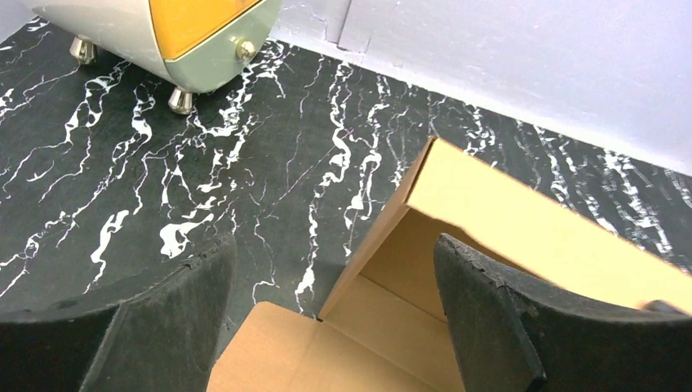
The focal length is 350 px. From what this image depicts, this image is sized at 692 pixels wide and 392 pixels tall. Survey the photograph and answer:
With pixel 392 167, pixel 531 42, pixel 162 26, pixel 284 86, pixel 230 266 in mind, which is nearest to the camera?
pixel 230 266

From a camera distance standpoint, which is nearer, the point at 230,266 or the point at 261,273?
the point at 230,266

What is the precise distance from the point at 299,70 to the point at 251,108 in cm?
10.8

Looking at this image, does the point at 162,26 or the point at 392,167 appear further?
the point at 392,167

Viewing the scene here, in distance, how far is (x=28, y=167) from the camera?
0.316 meters

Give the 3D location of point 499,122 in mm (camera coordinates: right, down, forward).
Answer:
(253, -123, 557)

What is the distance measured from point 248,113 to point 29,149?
213 millimetres

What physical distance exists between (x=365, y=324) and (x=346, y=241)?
8.4 centimetres

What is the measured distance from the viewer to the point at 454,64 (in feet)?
1.788

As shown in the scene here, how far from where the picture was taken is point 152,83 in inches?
16.11

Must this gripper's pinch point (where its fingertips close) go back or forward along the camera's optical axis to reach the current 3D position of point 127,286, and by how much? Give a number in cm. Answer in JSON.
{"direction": "back", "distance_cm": 5.9}

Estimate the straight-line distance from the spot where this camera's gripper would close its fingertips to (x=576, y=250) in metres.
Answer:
0.136

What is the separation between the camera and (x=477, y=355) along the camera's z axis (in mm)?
104

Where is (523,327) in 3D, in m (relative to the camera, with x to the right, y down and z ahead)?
(0.041, 0.029, 0.079)

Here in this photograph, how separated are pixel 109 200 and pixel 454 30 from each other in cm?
48.6

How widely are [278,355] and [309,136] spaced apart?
0.249m

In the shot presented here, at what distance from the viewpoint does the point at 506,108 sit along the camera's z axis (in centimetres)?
57.8

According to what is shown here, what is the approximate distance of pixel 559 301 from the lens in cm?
7.7

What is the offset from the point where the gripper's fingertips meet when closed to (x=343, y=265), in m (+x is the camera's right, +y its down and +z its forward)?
(0.007, 0.047, 0.198)

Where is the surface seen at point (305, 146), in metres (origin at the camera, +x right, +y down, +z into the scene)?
(-0.040, -0.063, 0.420)

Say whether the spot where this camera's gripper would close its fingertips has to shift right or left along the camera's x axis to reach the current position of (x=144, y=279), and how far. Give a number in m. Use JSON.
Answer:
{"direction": "left", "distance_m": 0.050}

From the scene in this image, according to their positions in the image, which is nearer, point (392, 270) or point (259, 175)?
point (392, 270)

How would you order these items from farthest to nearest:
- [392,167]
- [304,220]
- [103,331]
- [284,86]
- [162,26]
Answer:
[284,86] > [392,167] > [304,220] > [162,26] > [103,331]

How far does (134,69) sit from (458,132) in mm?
433

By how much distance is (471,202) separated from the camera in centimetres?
18.7

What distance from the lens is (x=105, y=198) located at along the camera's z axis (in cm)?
31.9

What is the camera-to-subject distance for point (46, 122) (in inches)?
13.61
